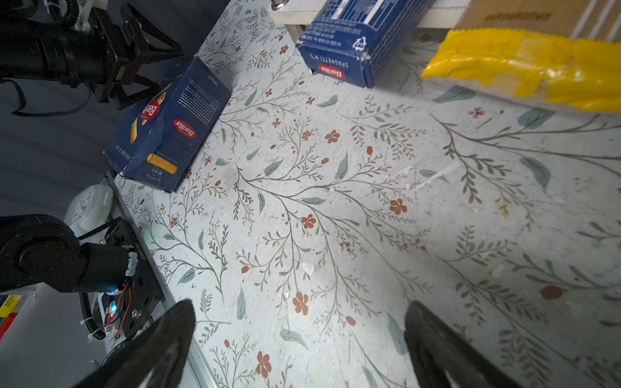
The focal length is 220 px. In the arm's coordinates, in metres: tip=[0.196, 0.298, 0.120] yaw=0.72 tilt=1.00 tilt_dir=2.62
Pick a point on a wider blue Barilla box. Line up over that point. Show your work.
Wider blue Barilla box: at (164, 124)
Going straight down, the gripper lands at: (361, 310)
Gap right in the image ≈ -0.235 m
Gap up in the image ≈ 0.218 m
Image right, in the arm's axes = (cos(yaw), sin(yaw)) = (cos(0.72), sin(0.72)) = (0.752, 0.659)
Image up, in the arm's axes = (-sin(yaw), cos(yaw)) = (-0.659, 0.752)
Move = gap right × image right + gap up × image up = -0.235 × (0.752, 0.659) + 0.218 × (-0.659, 0.752) = (-0.320, 0.009) m
Target = tip + move = (0.196, 0.298) + (-0.320, 0.009) = (-0.124, 0.307) m
Length of the move = √((-0.320)² + 0.009²) = 0.320 m
Lined up already (within 0.02 m)? 0.320 ≥ 0.02, so no
